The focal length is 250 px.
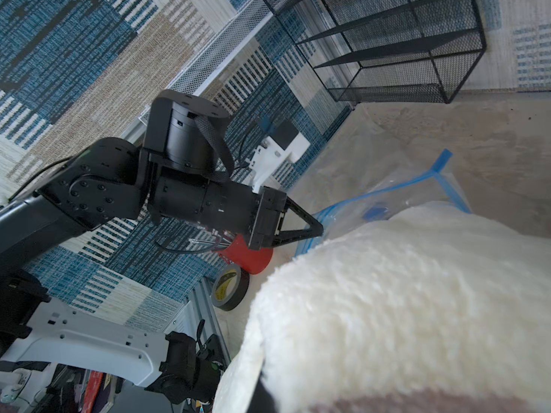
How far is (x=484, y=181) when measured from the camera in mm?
391

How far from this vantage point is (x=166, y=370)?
43.1cm

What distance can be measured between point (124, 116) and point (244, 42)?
31.9 centimetres

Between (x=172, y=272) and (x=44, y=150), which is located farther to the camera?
(x=172, y=272)

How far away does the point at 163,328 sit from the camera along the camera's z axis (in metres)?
0.807

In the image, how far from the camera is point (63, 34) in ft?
1.702

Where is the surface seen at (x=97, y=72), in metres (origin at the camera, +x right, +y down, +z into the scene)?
(-0.379, -0.269, 0.558)

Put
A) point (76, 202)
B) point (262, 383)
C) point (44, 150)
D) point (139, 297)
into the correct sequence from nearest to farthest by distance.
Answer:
point (262, 383) → point (76, 202) → point (44, 150) → point (139, 297)

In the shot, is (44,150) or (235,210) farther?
(44,150)

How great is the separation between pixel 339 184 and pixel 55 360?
0.582 m

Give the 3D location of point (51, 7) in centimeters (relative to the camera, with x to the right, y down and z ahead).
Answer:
(-42.7, -35.6, 50.0)

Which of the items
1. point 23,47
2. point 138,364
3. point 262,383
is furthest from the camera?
point 23,47

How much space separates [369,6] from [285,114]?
322mm

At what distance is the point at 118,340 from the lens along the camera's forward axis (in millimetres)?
405

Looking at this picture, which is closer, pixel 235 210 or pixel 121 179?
pixel 121 179

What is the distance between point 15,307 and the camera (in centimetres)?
33.2

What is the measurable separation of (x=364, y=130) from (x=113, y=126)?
2.041 ft

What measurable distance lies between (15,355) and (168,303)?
483mm

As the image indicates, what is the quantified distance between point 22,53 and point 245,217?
571 mm

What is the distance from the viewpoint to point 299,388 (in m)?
0.062

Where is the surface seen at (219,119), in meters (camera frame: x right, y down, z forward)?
(-0.054, -0.080, 0.250)

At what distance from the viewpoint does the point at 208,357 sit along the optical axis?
58.2 centimetres

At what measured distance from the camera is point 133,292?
743 millimetres
